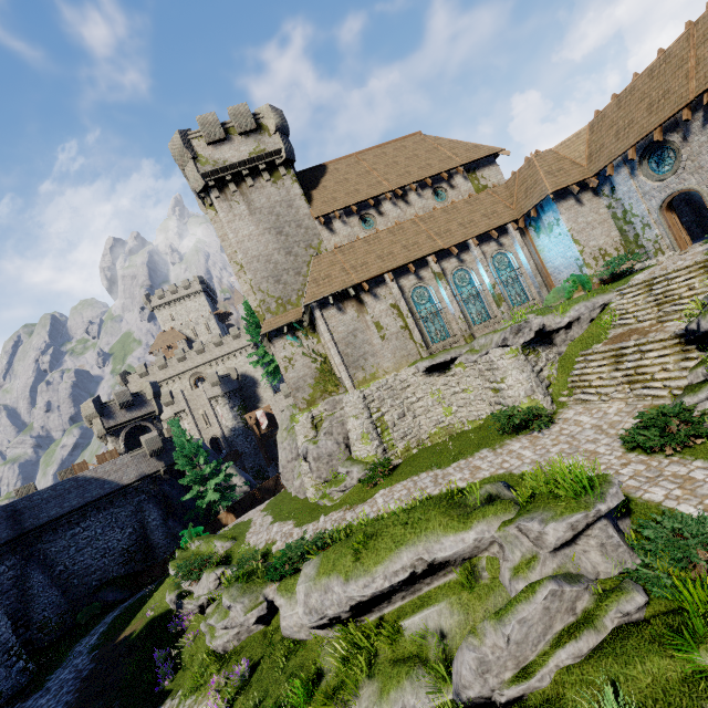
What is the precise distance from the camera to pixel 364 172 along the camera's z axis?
27000 millimetres

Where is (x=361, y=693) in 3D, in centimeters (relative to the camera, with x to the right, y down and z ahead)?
(18, 843, 880)

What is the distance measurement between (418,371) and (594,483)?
1304cm

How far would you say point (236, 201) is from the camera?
945 inches

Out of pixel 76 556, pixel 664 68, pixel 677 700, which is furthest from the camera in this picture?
pixel 76 556

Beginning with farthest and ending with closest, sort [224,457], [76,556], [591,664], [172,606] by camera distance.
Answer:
[224,457], [76,556], [172,606], [591,664]

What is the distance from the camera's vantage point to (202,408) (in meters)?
52.2

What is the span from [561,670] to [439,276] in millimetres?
18918

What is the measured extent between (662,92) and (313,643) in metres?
27.4

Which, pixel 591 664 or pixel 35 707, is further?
pixel 35 707

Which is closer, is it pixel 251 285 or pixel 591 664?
pixel 591 664

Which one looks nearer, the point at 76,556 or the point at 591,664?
the point at 591,664

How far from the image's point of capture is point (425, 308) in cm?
2155

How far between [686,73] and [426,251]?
13385mm

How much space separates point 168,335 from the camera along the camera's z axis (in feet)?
220

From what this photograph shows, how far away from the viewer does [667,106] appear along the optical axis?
16.2m

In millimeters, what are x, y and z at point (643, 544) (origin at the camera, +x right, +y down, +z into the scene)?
(5621, 3708, 6879)

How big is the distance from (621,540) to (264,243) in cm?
2322

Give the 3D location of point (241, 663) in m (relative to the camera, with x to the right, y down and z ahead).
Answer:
(-3.75, 10.32, 11.81)

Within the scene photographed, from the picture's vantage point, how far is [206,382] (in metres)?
52.3

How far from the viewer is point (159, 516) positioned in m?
32.2

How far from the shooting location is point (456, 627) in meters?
8.28

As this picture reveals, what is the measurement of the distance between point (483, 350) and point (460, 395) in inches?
116
